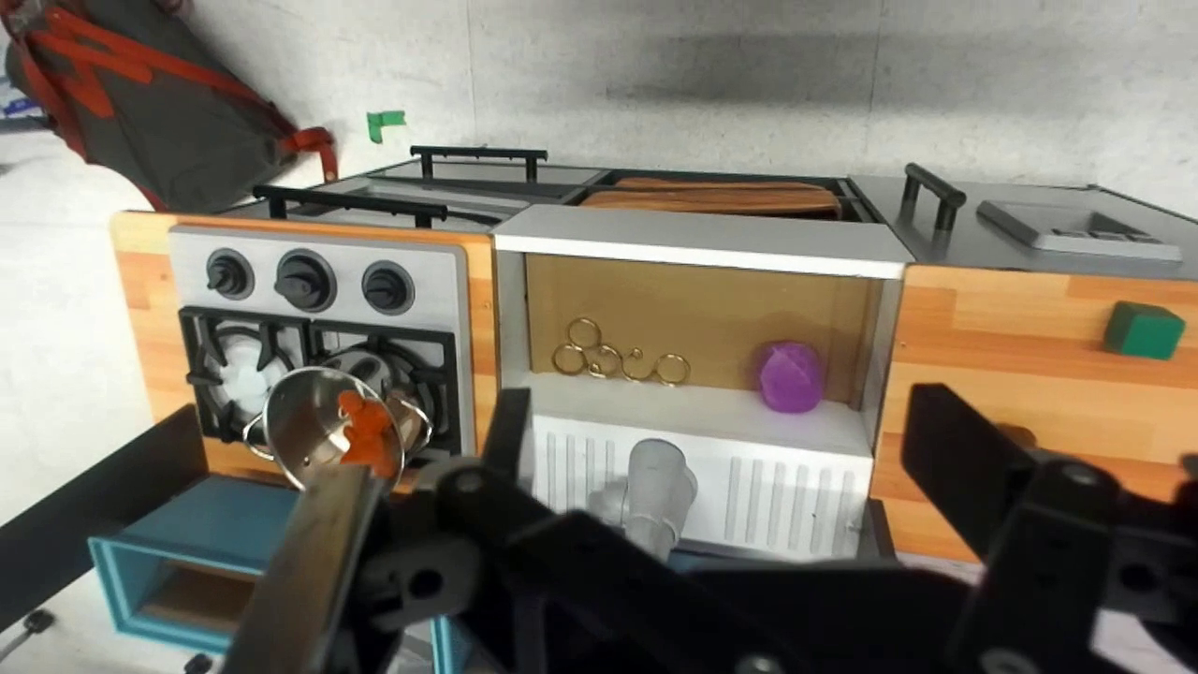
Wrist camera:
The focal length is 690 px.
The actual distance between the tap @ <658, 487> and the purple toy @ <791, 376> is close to 0.164 metres.
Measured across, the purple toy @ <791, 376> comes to 0.059 metres.
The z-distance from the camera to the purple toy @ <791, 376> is 0.620 metres.
